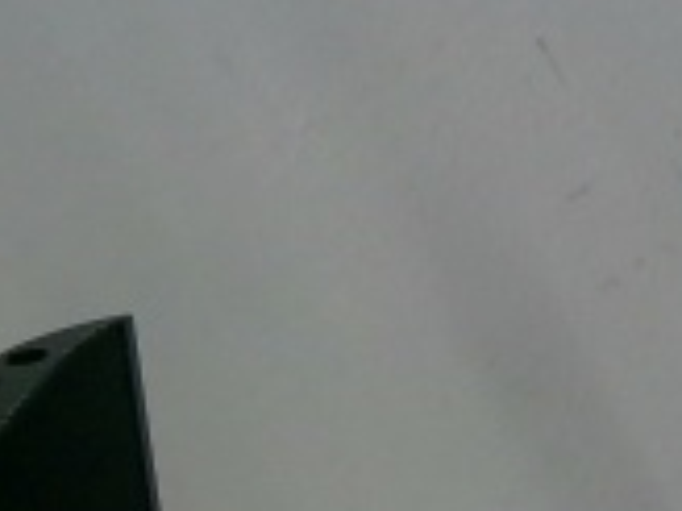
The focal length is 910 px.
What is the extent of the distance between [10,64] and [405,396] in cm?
15.2

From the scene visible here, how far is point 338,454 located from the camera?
0.831 ft

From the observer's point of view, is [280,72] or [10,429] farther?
[280,72]

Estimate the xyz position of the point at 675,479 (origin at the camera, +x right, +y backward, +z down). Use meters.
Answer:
(0.092, -0.237, 0.062)

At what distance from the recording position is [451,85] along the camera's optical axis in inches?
10.25

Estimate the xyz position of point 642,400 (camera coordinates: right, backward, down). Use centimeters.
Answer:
(8.4, -24.1, 4.0)

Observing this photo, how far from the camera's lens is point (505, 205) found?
254mm

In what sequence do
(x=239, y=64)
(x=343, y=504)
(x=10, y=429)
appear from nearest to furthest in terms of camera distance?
(x=10, y=429), (x=343, y=504), (x=239, y=64)

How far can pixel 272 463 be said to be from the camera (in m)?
0.256

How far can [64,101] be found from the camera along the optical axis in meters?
0.279

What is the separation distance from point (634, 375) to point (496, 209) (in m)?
0.061

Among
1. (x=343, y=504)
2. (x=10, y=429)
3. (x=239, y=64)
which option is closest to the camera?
(x=10, y=429)

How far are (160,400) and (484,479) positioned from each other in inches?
3.70

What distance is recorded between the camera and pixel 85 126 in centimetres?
27.7

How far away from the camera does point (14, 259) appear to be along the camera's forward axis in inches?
10.85

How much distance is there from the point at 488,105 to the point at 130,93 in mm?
104

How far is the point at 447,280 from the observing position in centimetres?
25.4

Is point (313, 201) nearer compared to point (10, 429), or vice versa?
point (10, 429)

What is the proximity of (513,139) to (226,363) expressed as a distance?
0.103 m

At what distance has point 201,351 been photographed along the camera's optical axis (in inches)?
10.37

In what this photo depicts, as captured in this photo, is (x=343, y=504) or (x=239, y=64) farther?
(x=239, y=64)

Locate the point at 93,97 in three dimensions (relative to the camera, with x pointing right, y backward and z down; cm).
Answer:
(-7.0, -27.8, -4.6)

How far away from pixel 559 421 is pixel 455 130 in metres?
0.088
